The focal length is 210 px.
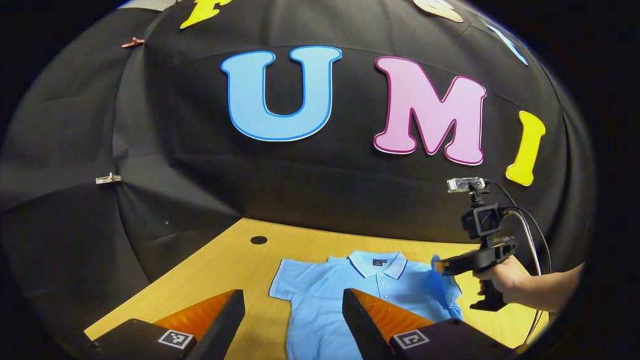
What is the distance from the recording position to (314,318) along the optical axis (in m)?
0.274

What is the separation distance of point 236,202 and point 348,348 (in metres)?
0.577

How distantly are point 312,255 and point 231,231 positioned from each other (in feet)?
0.897

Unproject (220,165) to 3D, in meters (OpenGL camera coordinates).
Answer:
(-0.301, 0.058, -0.568)

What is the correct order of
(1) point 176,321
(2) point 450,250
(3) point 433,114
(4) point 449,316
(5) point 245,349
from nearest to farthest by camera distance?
(1) point 176,321
(5) point 245,349
(4) point 449,316
(3) point 433,114
(2) point 450,250

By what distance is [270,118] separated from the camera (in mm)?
499

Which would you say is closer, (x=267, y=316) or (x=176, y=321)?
(x=176, y=321)

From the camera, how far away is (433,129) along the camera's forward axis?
447 millimetres

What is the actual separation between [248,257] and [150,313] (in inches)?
11.78

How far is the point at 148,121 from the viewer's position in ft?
1.638

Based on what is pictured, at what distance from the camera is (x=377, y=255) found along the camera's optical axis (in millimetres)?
496

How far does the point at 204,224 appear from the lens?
0.632m

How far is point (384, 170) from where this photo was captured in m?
0.508

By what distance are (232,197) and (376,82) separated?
0.578 m

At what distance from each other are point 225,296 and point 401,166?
0.493 m

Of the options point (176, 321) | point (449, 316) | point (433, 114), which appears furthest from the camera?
point (433, 114)

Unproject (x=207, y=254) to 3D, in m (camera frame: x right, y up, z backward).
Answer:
(-0.290, -0.215, -0.436)

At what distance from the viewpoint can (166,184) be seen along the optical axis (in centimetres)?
54.0

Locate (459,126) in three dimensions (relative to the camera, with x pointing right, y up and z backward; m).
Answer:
(0.373, 0.175, -0.428)

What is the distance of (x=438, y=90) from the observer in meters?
0.414

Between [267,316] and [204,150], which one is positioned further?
[204,150]

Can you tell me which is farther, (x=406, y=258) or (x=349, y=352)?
(x=406, y=258)

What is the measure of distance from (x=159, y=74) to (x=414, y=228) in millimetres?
1094
